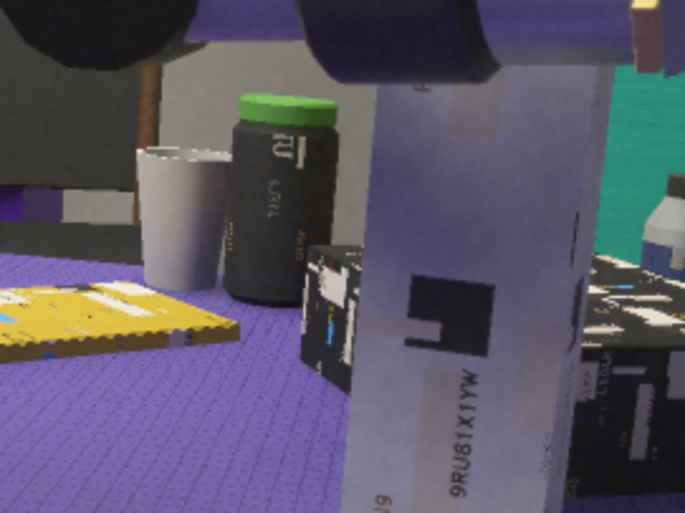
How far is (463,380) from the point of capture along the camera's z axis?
483 millimetres

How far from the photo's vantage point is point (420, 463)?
491 mm

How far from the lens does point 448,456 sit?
1.602ft

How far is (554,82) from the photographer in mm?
462

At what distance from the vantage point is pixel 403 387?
1.604 feet

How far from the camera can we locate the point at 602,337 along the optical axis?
0.602 m

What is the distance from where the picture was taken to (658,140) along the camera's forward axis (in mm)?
2318

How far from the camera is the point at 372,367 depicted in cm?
49.1
